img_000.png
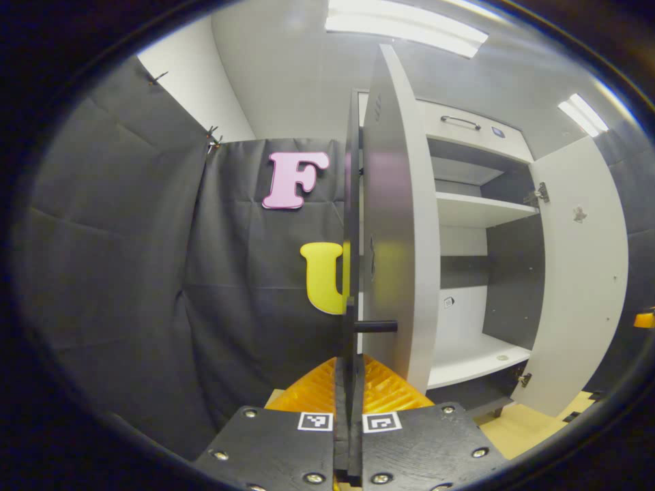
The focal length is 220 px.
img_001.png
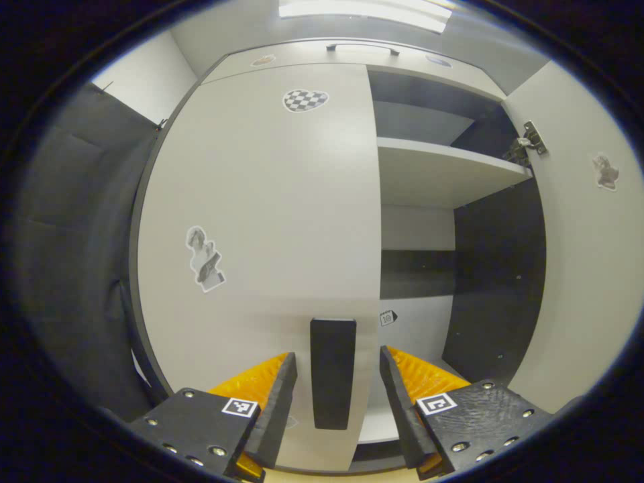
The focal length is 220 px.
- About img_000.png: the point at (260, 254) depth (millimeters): 804
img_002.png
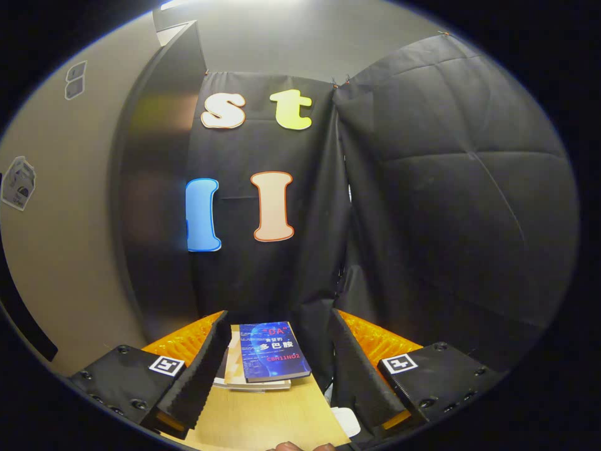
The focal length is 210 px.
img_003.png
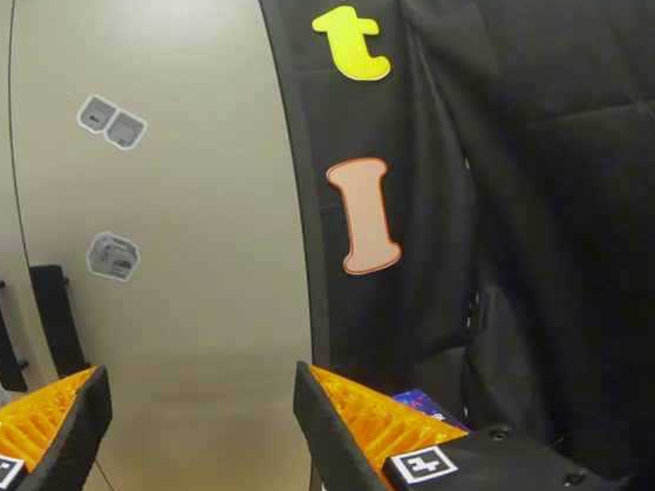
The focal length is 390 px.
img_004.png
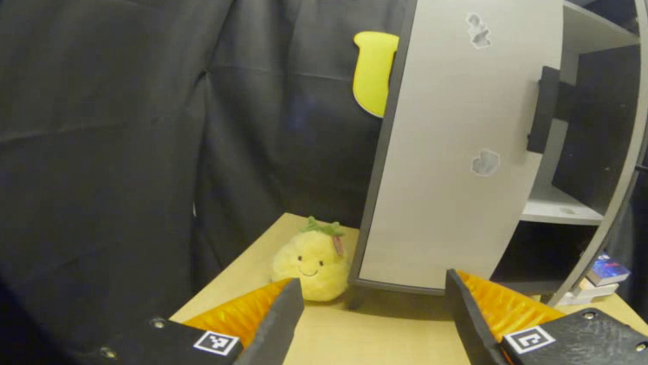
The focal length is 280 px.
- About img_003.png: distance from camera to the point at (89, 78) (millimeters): 247
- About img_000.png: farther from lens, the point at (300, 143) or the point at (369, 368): point at (300, 143)
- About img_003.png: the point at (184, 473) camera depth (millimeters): 337
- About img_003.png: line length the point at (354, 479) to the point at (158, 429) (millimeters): 326
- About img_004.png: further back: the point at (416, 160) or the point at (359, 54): point at (359, 54)
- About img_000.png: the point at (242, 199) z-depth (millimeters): 865
